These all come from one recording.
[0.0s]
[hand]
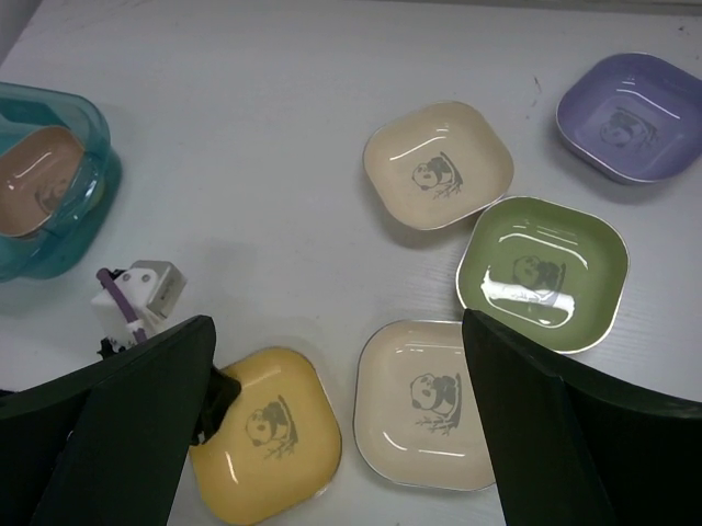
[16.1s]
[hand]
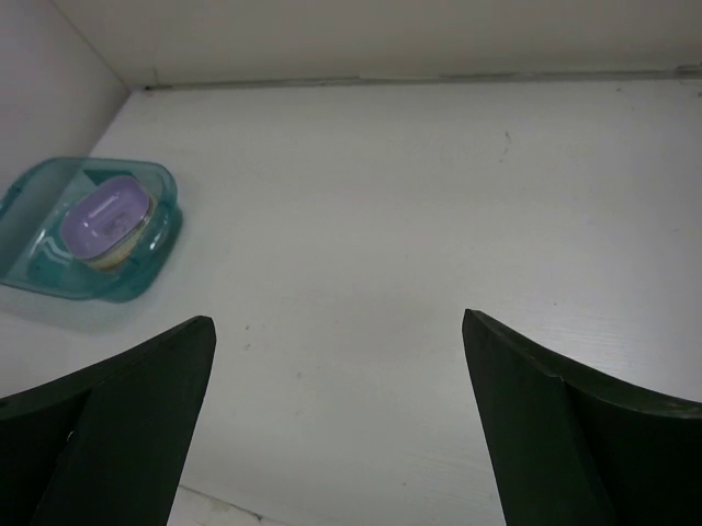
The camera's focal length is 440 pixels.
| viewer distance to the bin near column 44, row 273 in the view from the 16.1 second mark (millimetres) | 759 |
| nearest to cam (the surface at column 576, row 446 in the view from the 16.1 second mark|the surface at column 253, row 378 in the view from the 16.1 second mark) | surface at column 576, row 446 in the view from the 16.1 second mark |
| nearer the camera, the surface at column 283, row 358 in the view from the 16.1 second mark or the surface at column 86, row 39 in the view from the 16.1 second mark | surface at column 283, row 358 in the view from the 16.1 second mark |
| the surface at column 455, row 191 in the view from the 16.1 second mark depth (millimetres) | 625 |
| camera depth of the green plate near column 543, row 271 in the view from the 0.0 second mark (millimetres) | 436 |
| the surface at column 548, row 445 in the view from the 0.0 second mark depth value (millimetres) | 85 |
